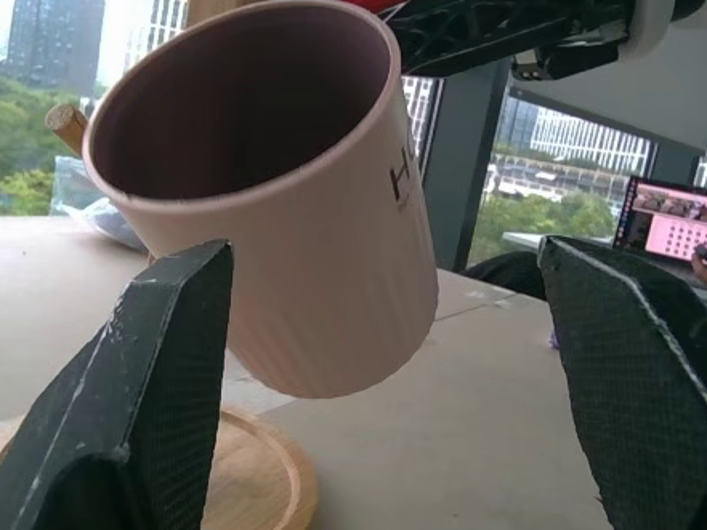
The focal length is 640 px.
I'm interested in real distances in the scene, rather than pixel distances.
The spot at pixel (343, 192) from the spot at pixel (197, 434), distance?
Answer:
The distance of the spot at pixel (343, 192) from the spot at pixel (197, 434) is about 6.1 centimeters.
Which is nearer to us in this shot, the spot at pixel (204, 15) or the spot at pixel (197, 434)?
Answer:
Of the spot at pixel (204, 15) and the spot at pixel (197, 434), the lower depth value goes to the spot at pixel (197, 434).
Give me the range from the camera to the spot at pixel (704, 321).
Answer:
The range from the camera to the spot at pixel (704, 321) is 7.1 centimeters.
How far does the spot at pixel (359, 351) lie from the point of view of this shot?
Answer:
The z-distance from the camera to the spot at pixel (359, 351) is 16.4 centimeters.
